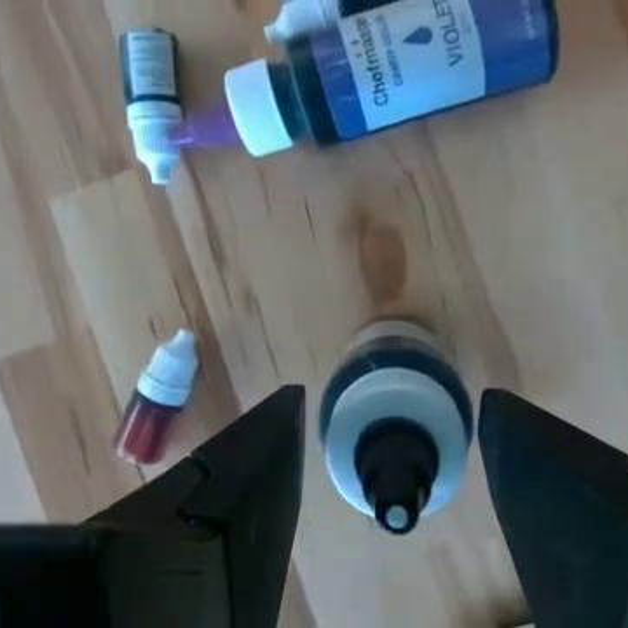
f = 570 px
**Question:** Along the direction of approach, how far does the red-capped bottle at (163, 391) lie ahead of the tips? I need it in m. Format: JSON
**Answer:** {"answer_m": 0.073}

**Question:** Along the direction of approach, how far does the purple-labelled bottle at (414, 58) lie ahead of the tips? I need it in m. Format: JSON
**Answer:** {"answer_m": 0.075}

**Question:** Relative to the hand, does the red-capped bottle at (163, 391) fall on the left or right? Format: JSON
**Answer:** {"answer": "left"}

**Question:** Tell me the sideways distance I'd have to cover to line up with the purple-labelled bottle at (414, 58). I need it in m. Format: JSON Count right as positive.
**Answer:** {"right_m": 0.007}

